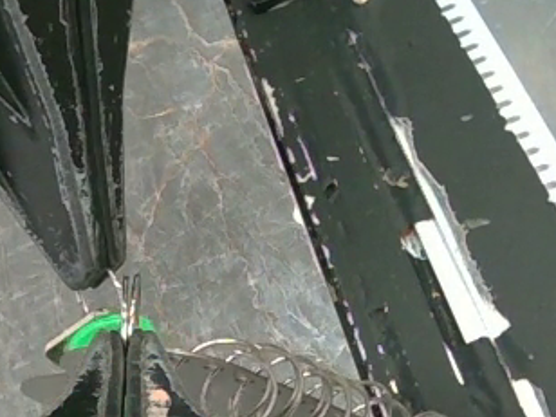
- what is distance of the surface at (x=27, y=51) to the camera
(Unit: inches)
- 5.5 in
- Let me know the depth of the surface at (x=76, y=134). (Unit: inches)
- 6.0 in
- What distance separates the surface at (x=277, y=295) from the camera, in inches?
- 16.9 in
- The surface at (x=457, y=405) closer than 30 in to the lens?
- Yes
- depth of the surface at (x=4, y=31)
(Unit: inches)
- 6.0 in
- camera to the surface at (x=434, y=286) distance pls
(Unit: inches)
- 16.1 in
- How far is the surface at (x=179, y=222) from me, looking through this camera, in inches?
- 18.4 in
